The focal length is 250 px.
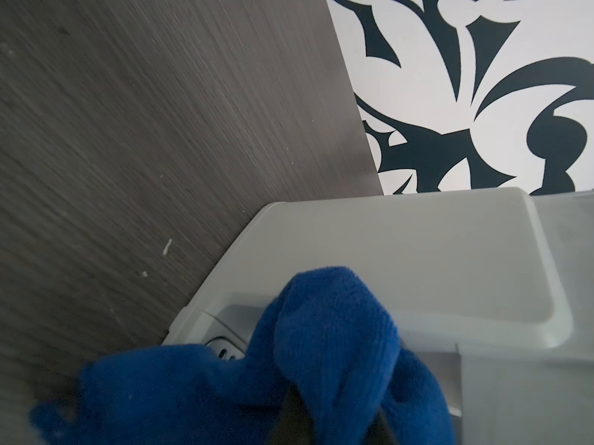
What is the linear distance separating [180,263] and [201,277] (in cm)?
1.8

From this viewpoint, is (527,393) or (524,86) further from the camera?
(524,86)

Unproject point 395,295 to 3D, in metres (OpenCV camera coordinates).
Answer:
(0.046, 0.031, 0.111)

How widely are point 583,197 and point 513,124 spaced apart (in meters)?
0.369

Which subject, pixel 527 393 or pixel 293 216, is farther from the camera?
pixel 293 216

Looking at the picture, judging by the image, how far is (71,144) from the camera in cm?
12.7

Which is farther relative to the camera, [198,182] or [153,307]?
[198,182]

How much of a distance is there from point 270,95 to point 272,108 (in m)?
0.011

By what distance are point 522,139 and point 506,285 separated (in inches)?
17.71

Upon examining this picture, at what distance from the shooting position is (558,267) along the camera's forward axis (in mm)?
92

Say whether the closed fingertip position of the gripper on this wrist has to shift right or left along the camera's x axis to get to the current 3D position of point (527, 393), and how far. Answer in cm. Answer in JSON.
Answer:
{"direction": "right", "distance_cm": 6.4}

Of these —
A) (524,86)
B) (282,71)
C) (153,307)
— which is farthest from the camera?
(524,86)

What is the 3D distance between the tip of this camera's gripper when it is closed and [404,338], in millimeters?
35

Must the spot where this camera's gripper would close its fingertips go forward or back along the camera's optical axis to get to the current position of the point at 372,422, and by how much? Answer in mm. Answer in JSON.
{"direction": "back", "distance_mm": 38}

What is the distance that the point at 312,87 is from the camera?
305 mm

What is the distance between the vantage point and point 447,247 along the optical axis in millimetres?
119

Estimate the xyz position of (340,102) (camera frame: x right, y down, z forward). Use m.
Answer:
(0.068, -0.172, 0.369)

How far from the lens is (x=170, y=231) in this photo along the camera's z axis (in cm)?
16.2

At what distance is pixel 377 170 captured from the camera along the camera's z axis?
1.753 feet

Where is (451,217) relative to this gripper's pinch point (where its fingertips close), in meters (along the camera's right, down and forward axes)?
(0.078, -0.050, 0.037)

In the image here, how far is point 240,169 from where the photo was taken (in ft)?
0.683

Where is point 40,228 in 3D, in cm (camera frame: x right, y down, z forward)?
(-10.7, 0.2, 11.9)

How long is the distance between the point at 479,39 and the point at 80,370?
51.3 centimetres

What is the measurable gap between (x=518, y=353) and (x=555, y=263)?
0.045m

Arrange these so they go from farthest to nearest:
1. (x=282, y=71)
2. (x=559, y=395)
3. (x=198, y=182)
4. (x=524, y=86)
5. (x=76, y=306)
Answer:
1. (x=524, y=86)
2. (x=282, y=71)
3. (x=198, y=182)
4. (x=76, y=306)
5. (x=559, y=395)

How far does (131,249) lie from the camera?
0.145 meters

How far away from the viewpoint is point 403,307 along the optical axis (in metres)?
0.105
